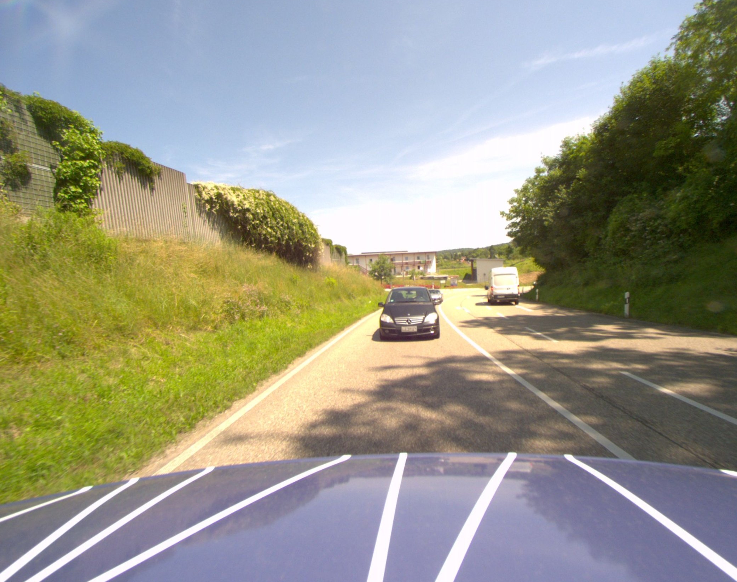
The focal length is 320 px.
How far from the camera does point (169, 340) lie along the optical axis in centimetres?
748

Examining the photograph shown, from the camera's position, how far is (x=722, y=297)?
29.4 ft

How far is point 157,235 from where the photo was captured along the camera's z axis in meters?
14.3

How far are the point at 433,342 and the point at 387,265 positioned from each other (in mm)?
60789

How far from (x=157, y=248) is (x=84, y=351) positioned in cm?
808

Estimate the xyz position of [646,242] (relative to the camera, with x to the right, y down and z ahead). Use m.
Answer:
(15.36, -2.69, 16.10)

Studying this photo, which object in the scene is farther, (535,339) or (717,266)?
(717,266)

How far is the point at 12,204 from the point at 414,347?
38.4ft

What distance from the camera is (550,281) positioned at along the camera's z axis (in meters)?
29.1

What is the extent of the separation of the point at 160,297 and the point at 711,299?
53.0ft

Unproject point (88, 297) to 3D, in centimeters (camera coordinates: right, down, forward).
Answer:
(-538, 13, 695)

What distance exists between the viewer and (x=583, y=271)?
74.6 feet

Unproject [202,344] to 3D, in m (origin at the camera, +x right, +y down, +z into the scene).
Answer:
(-3.86, 1.28, 8.12)

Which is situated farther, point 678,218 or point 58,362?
point 678,218

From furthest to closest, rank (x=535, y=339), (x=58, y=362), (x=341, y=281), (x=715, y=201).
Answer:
(x=341, y=281), (x=715, y=201), (x=535, y=339), (x=58, y=362)

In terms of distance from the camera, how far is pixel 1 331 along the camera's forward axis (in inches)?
192

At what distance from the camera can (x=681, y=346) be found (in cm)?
665

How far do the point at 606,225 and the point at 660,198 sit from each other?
4836 millimetres

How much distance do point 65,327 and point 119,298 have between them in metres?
2.27

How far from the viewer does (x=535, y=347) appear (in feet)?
25.3

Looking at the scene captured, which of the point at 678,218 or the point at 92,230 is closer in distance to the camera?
the point at 92,230

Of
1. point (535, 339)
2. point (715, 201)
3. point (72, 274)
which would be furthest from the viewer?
point (715, 201)

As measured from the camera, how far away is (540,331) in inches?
394
